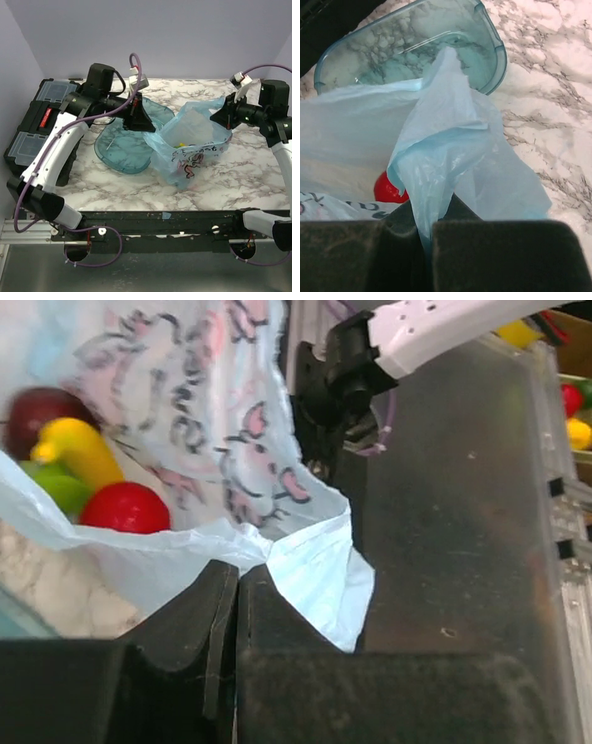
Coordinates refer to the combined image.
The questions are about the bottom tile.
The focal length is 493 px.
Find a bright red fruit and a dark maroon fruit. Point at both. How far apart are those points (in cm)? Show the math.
Bright red fruit: pixel (124, 508), depth ~ 35.8 cm
Dark maroon fruit: pixel (44, 410), depth ~ 35.6 cm
Offset in the image plane ~ 9.2 cm
Depth offset = 35.8 - 35.6 = 0.2 cm
Straight-line distance = sqrt(offset in the image plane**2 + depth offset**2) = sqrt(9.2**2 + 0.2**2) = 9.2 cm
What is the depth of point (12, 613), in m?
0.420
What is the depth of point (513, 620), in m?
0.687
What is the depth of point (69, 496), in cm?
35.8
